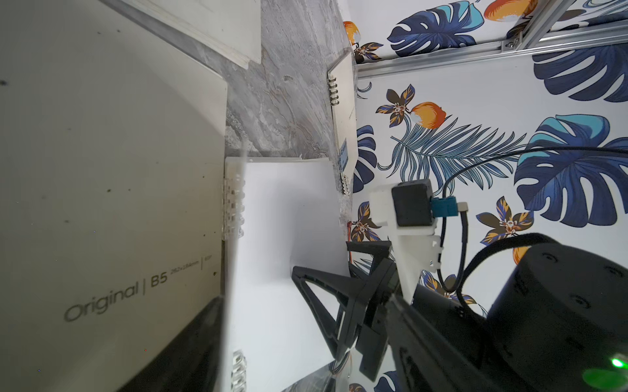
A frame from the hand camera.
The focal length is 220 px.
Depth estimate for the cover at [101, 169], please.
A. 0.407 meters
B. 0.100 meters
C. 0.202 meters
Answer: B
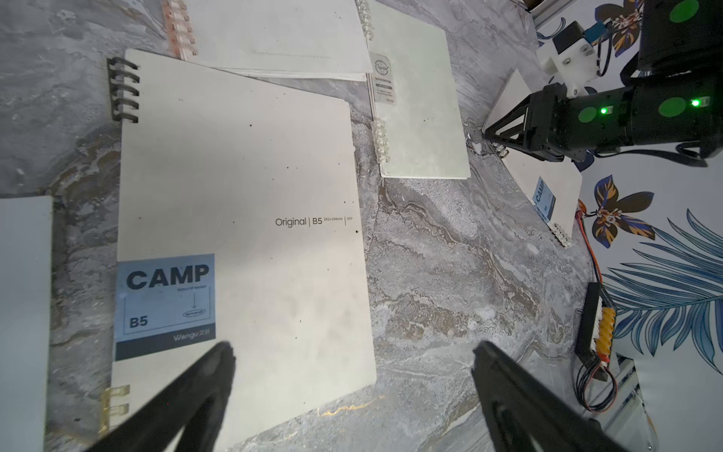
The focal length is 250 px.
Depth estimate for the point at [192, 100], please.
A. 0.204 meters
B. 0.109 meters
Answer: A
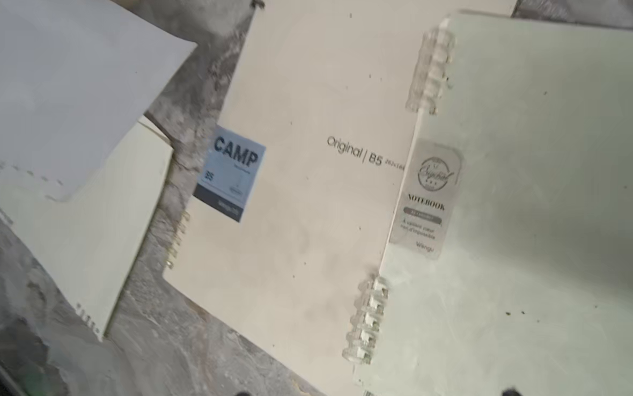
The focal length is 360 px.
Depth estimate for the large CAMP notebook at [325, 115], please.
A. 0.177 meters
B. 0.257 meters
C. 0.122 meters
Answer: B
